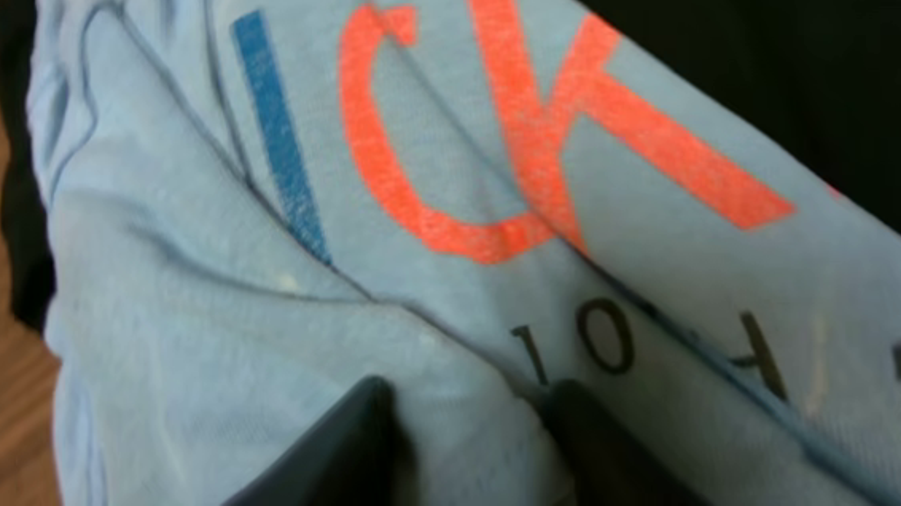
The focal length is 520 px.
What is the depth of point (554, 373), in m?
0.082
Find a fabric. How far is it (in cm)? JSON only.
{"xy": [354, 139], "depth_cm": 9.5}
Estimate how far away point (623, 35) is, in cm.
9.0
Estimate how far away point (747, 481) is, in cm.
7.3
